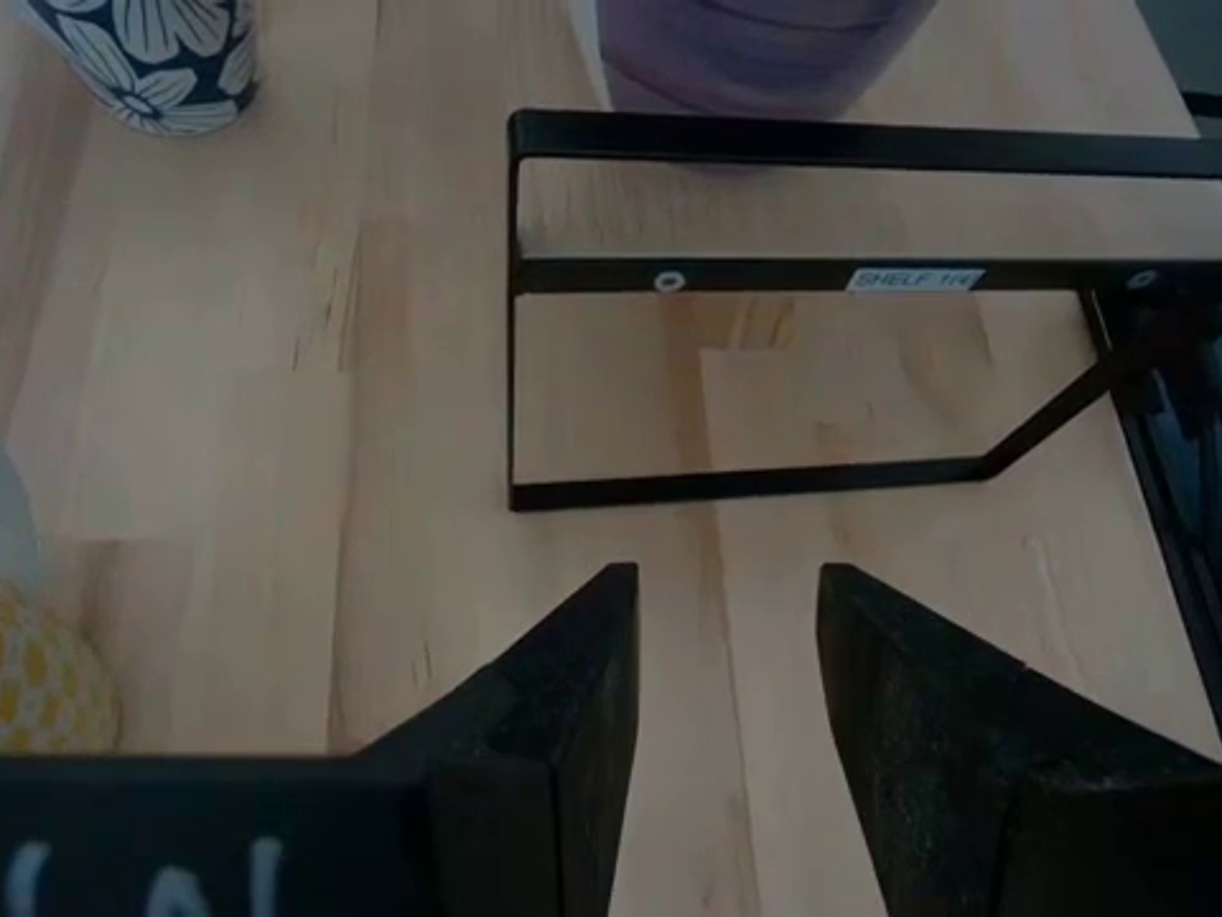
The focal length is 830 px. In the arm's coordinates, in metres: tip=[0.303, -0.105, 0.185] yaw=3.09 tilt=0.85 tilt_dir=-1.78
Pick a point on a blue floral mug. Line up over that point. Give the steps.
Blue floral mug: pixel (161, 52)
Going straight down, the gripper lands at: (596, 789)
Error right in the picture: about -0.179 m
Error up in the picture: about 0.242 m
Picture right, in the arm's axes = (cos(yaw), sin(yaw)) = (cos(3.09), sin(3.09)) = (-0.999, 0.052)
Picture up, in the arm's axes = (-sin(yaw), cos(yaw)) = (-0.052, -0.999)
Move = error right * picture right + error up * picture up = -0.179 * (-0.999, 0.052) + 0.242 * (-0.052, -0.999) = (0.166, -0.251) m
Target = tip + move = (0.303, -0.105) + (0.166, -0.251) = (0.469, -0.356) m
Length of the move = sqrt(0.166^2 + (-0.251)^2) = 0.301 m
Lined up to begin with (within 0.02 m)? 0.301 >= 0.02, so no
